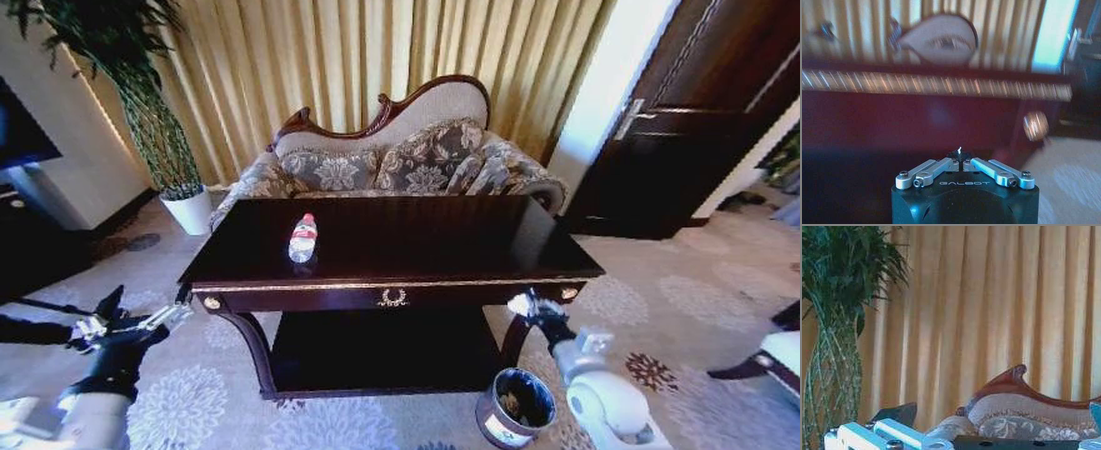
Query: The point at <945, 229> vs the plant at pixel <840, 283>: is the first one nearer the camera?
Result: No
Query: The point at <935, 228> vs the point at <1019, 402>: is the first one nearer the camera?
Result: No
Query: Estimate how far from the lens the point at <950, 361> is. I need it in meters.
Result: 2.64 m
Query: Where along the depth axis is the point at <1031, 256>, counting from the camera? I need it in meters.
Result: 2.51 m
